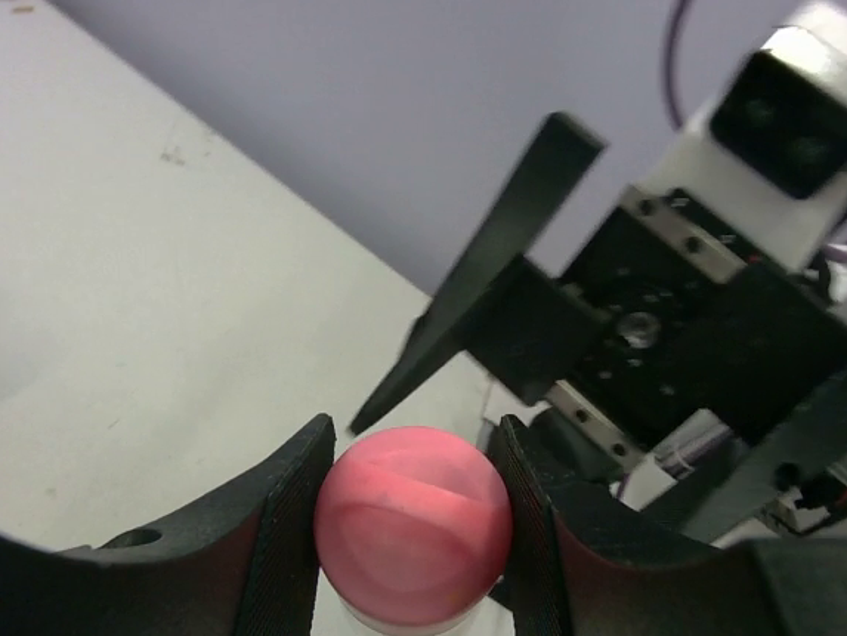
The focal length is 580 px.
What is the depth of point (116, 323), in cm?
45.2
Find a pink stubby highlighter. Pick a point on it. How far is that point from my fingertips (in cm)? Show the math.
Where the fingertips would meet: pixel (411, 454), depth ~ 14.8 cm
Pink stubby highlighter: pixel (413, 503), depth ~ 11.4 cm
Forward = object depth - fingertip depth = 11.4 - 14.8 = -3.4 cm
Right of the fingertips ~ 0.2 cm
Down from the fingertips ~ 0.4 cm
Distance = sqrt(forward**2 + right**2 + down**2) = sqrt((-3.4)**2 + 0.2**2 + 0.4**2) = 3.4 cm
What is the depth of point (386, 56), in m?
0.649
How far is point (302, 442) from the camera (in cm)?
12.6
